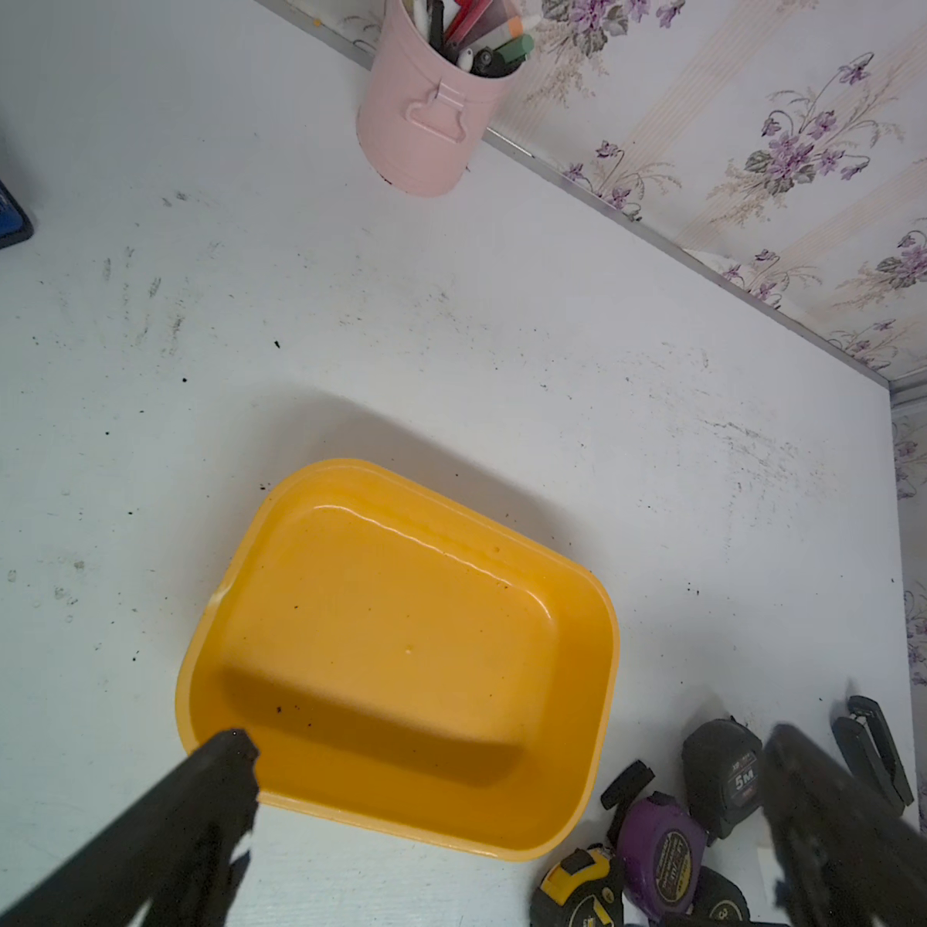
To center on the black tape measure located at (575, 896), the arm must translate right.
Along the tool axis, the black tape measure located at (575, 896) sits beyond the tool tip by 13 cm.
In the gripper's frame, the black tape measure located at (575, 896) sits relative to its pointing line, up or down, at 32 cm down.
